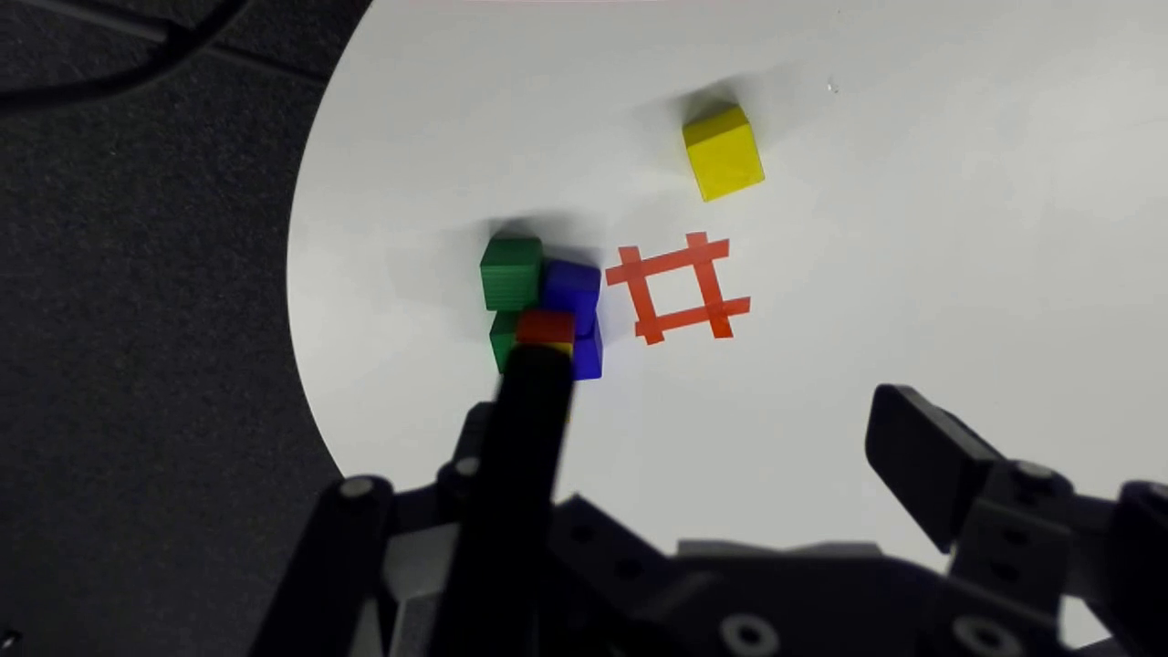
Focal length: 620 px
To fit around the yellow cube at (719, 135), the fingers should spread 4.8 centimetres.
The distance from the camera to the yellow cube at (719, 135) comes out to 47.3 centimetres.
